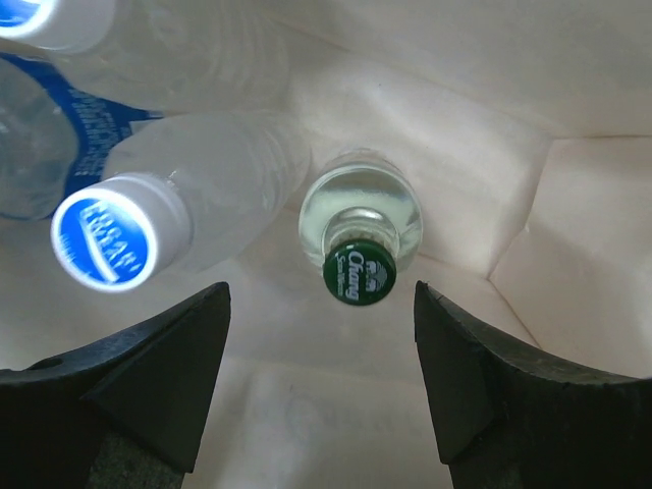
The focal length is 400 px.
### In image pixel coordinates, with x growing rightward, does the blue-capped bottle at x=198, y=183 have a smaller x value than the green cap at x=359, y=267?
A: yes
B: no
A

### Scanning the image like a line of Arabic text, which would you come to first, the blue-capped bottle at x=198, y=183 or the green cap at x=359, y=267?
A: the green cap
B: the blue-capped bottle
A

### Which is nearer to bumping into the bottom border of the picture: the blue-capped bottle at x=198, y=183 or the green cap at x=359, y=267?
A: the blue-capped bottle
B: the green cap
B

